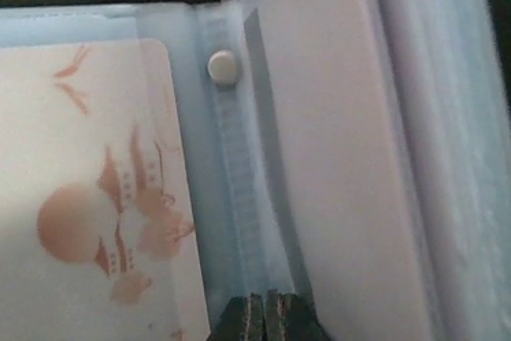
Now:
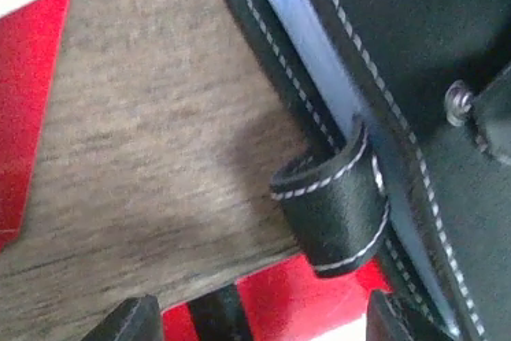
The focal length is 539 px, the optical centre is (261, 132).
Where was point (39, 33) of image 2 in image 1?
out of view
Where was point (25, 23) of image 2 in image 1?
out of view
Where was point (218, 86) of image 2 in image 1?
out of view
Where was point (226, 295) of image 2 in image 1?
out of view
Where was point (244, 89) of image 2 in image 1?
out of view
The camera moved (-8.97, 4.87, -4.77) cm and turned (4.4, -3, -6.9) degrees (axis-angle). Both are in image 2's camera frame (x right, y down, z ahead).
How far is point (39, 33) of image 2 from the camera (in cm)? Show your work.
In image 1: out of view, so can't triangulate
Depth by eye ≈ 10.6 cm
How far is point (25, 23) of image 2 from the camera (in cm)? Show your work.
In image 1: out of view, so can't triangulate
Depth by eye ≈ 10.5 cm
